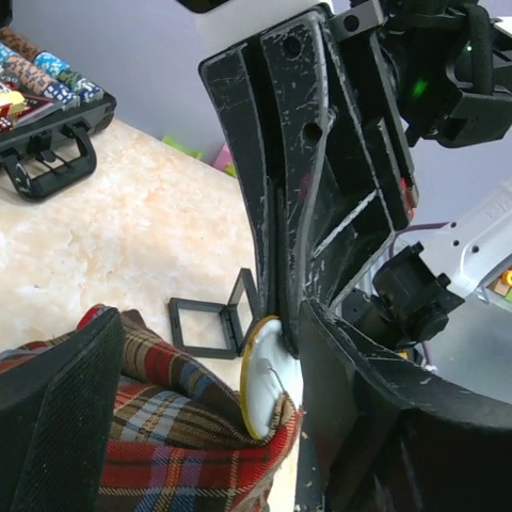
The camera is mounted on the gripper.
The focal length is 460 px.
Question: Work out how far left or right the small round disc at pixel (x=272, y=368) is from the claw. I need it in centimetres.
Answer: It comes to 1.9 cm right.

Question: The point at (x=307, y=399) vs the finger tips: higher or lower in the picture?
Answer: In the picture, the point at (x=307, y=399) appears lower than the finger tips.

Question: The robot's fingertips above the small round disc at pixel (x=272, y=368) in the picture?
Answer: Yes.

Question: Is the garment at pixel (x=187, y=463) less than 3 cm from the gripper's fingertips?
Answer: no

